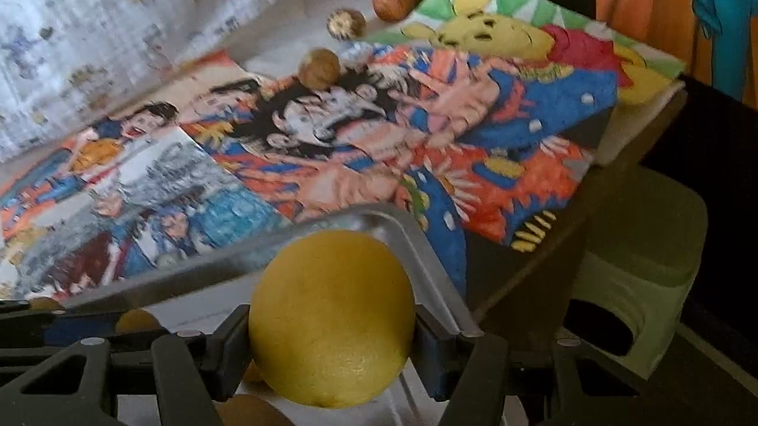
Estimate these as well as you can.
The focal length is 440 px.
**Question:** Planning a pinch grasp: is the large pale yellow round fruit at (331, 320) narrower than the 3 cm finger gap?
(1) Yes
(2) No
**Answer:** 2

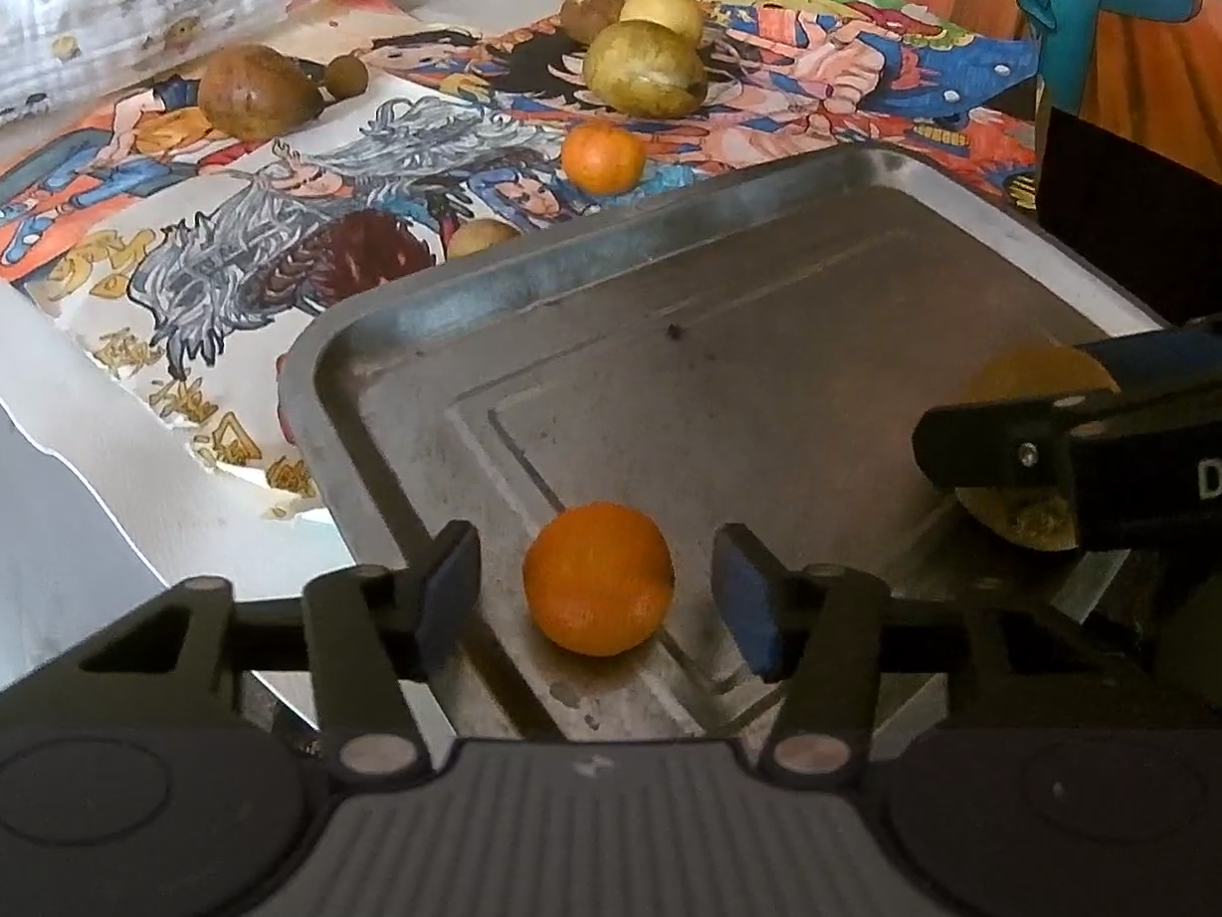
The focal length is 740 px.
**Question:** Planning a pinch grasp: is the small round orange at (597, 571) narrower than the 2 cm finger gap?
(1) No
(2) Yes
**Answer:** 1

